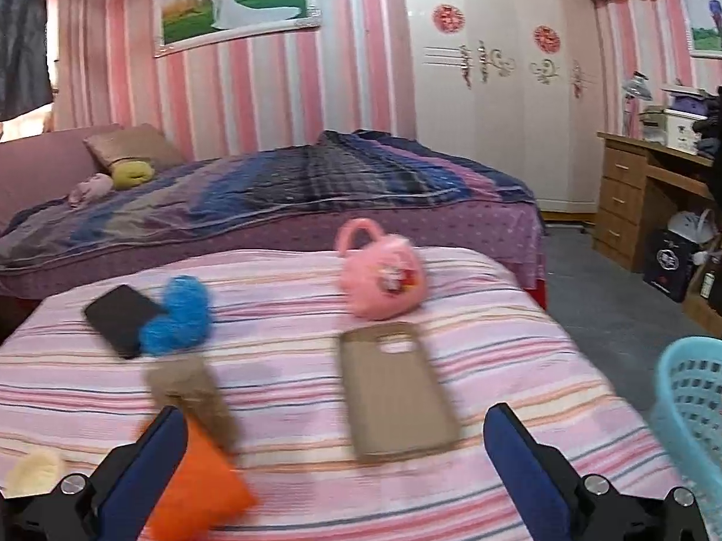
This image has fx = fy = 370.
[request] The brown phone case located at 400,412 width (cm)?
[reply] 7.3 cm.
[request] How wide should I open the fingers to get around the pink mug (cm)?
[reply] 7.7 cm.
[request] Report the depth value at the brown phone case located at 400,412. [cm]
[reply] 24.8 cm.
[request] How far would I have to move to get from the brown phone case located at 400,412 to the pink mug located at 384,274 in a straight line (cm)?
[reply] 13.5 cm.
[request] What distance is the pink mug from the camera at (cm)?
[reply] 33.4 cm.
